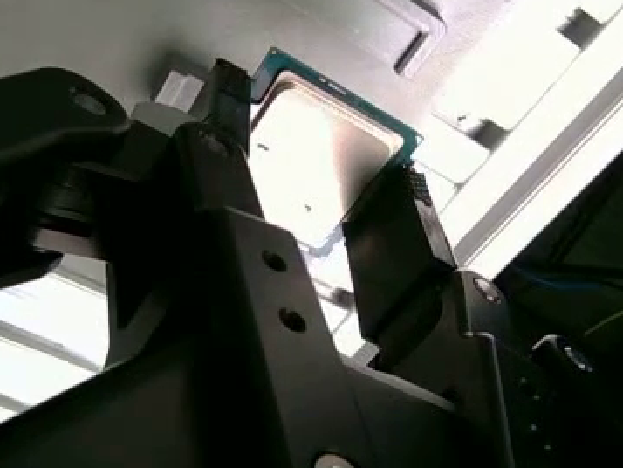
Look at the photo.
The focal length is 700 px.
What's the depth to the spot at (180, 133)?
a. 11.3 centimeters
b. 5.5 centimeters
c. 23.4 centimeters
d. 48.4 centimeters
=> a. 11.3 centimeters
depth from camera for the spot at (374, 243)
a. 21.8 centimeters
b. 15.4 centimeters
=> b. 15.4 centimeters
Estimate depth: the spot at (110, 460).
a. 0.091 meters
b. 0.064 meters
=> b. 0.064 meters
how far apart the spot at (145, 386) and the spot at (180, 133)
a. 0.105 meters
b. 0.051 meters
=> b. 0.051 meters
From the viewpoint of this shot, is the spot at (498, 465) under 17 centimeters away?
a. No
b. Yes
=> b. Yes
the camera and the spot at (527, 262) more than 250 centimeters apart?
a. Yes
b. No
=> b. No
